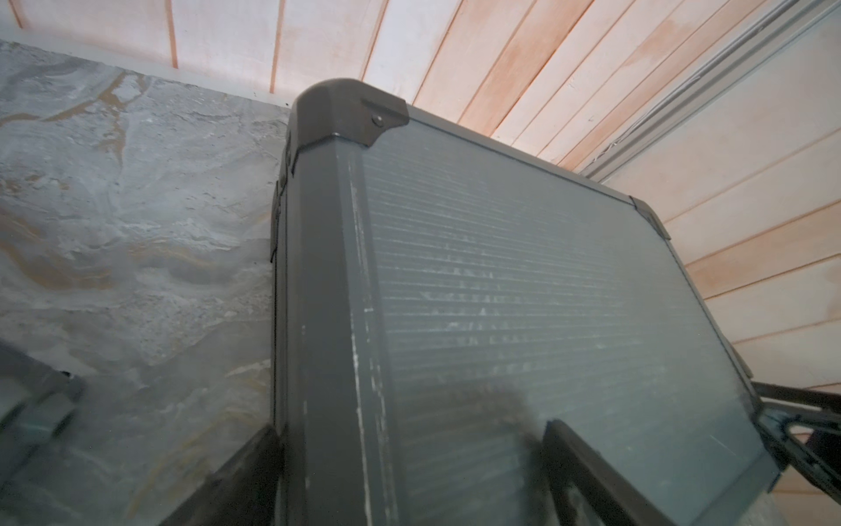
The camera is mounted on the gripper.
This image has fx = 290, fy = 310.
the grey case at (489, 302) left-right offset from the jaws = Right by 28 mm
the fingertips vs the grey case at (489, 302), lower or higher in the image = Lower
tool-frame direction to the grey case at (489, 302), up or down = Up
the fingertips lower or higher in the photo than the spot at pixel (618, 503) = Higher
